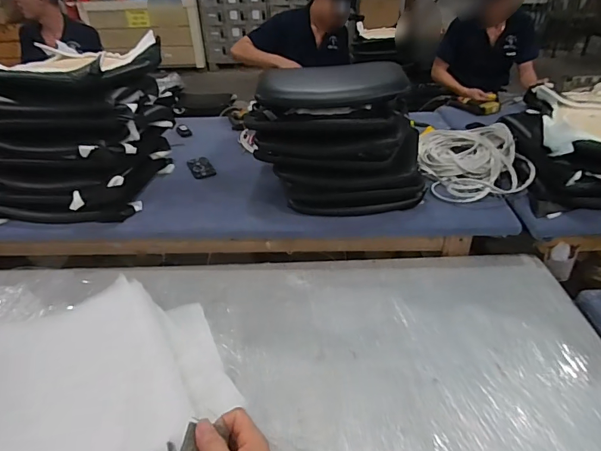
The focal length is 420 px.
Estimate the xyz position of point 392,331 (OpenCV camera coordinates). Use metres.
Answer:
(0.240, 0.278, 1.108)

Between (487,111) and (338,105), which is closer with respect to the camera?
(338,105)

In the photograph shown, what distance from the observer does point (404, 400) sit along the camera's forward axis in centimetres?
93.8

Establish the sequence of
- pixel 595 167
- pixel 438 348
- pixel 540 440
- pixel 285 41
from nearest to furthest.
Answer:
pixel 540 440 → pixel 438 348 → pixel 595 167 → pixel 285 41

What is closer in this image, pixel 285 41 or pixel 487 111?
pixel 487 111

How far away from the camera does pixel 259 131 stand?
1.248m

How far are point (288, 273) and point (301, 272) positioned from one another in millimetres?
42

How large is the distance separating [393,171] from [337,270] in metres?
0.340

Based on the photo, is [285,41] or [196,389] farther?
[285,41]

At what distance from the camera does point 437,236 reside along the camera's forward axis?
1.297m

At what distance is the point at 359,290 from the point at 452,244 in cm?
35.1

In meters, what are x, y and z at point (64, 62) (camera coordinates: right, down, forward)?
(-0.850, -0.589, 1.527)

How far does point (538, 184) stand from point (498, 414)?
0.751 meters

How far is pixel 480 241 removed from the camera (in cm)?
205.0

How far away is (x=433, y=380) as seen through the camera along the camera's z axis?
3.230 feet

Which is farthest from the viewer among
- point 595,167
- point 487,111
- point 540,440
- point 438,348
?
point 487,111

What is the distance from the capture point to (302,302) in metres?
1.208

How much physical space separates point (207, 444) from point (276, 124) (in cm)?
91.5

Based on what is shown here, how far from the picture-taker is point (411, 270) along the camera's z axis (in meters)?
1.294

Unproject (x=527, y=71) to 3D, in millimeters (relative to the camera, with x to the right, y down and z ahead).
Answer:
(1188, -804, 2216)

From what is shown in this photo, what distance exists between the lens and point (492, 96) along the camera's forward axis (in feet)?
7.281

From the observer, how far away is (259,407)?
928mm

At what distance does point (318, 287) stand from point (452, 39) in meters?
1.782
